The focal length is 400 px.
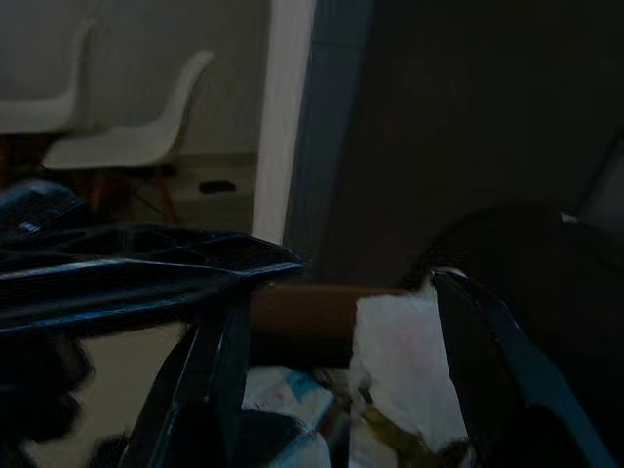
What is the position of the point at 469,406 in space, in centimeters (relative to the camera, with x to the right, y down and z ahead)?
(3.4, 3.8, 8.6)

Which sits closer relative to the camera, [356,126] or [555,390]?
[555,390]

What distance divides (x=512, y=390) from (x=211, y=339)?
0.187 ft

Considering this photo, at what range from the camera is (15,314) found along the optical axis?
7.6 cm

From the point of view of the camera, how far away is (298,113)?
781 millimetres

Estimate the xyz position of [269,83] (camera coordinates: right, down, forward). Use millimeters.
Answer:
(-92, -317, 853)

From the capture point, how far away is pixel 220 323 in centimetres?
7.8

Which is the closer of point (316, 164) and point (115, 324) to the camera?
point (115, 324)

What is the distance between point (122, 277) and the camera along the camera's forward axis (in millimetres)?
82

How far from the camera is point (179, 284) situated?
8.4 cm

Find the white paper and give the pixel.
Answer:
(402,370)

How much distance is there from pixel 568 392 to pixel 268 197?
0.871m

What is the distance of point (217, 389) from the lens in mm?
73

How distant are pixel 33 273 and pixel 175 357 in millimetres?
33

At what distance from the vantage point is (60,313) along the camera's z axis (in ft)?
0.254

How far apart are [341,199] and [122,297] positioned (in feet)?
2.649

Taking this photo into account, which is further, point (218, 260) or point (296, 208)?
point (296, 208)

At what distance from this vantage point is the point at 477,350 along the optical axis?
0.271ft
